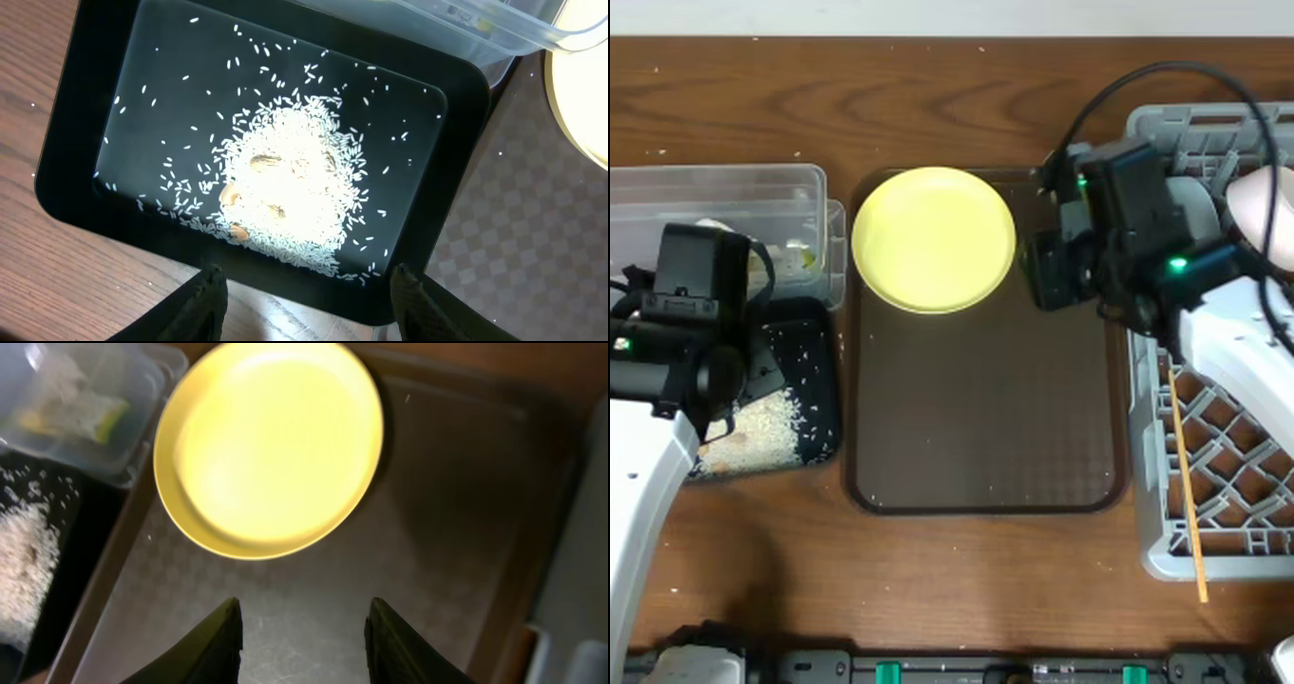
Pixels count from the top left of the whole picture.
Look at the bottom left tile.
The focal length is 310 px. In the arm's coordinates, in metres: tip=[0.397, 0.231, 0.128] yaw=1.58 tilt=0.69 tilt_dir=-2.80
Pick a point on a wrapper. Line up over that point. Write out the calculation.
Wrapper: pixel (100, 413)
Spot straight below the gripper: (349, 599)
Error right in the image ~ -0.209 m
Error up in the image ~ 0.155 m
Image right, in the arm's axes = (cos(yaw), sin(yaw)) = (cos(1.58), sin(1.58)) = (-0.009, 1.000)
Image up, in the arm's axes = (-sin(yaw), cos(yaw)) = (-1.000, -0.009)
Move = error right * image right + error up * image up = -0.209 * (-0.009, 1.000) + 0.155 * (-1.000, -0.009) = (-0.153, -0.210) m
Target = tip + move = (0.397, 0.231) + (-0.153, -0.210) = (0.244, 0.021) m
Distance to move = sqrt((-0.153)**2 + (-0.210)**2) = 0.260 m
Already lined up (within 0.02 m)? 0.260 >= 0.02, so no
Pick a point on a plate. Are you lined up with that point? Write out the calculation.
Plate: pixel (270, 442)
Spot straight below the gripper: (349, 599)
Error right in the image ~ -0.059 m
Error up in the image ~ 0.122 m
Image right, in the arm's axes = (cos(yaw), sin(yaw)) = (cos(1.58), sin(1.58)) = (-0.009, 1.000)
Image up, in the arm's axes = (-sin(yaw), cos(yaw)) = (-1.000, -0.009)
Move = error right * image right + error up * image up = -0.059 * (-0.009, 1.000) + 0.122 * (-1.000, -0.009) = (-0.121, -0.060) m
Target = tip + move = (0.397, 0.231) + (-0.121, -0.060) = (0.276, 0.171) m
Distance to move = sqrt((-0.121)**2 + (-0.060)**2) = 0.135 m
Lined up (within 0.02 m)? 0.135 >= 0.02, so no
